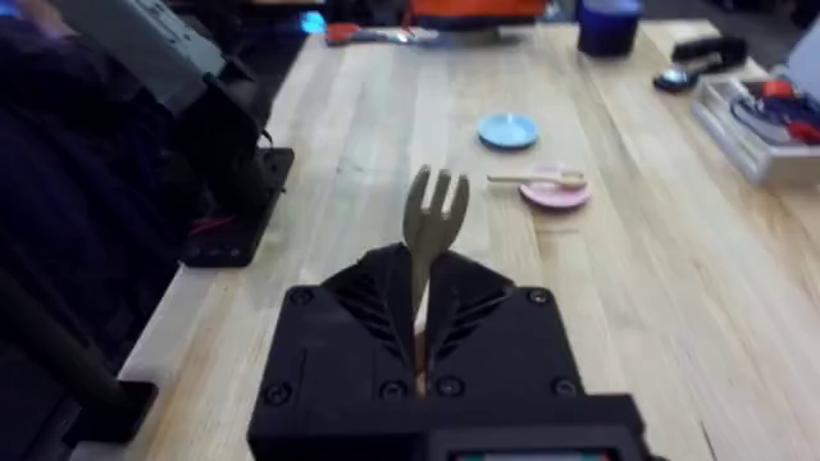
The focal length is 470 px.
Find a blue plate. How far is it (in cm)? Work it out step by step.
Location: (508, 129)
Opposite edges: (478, 131), (537, 131)
Size in the image = 537 - 478 = 59 px
Real size ≈ 7.7 cm
Distance = focal length * real size / size in the image = 470 * 7.7 / 59 = 61.3 cm
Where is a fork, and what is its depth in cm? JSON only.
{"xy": [431, 224], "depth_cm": 19.7}
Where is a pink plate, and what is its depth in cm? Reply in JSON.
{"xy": [545, 194], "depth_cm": 52.3}
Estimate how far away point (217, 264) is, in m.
0.466
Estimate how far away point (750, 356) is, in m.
0.373
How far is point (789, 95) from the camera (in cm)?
58.3
